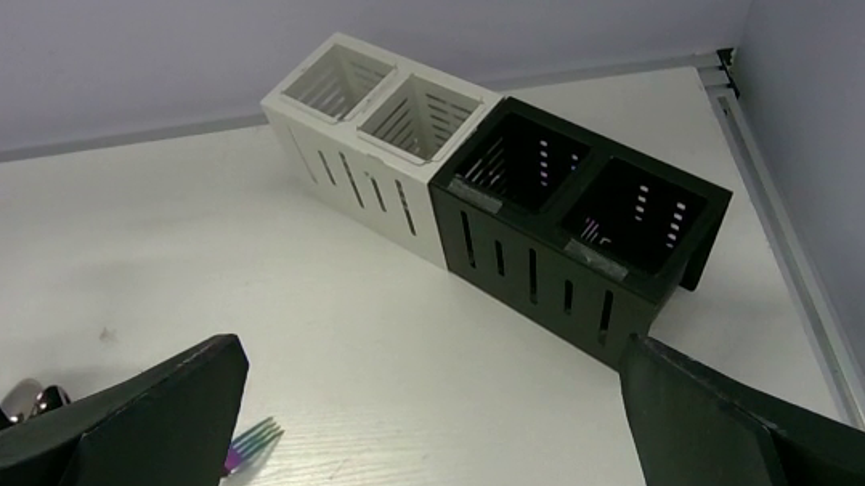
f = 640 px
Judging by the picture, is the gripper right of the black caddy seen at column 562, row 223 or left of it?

left

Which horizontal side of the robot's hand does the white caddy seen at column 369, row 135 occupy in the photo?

left

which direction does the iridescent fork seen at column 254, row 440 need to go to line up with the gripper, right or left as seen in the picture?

right

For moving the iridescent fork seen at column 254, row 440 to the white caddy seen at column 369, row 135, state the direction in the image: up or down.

up

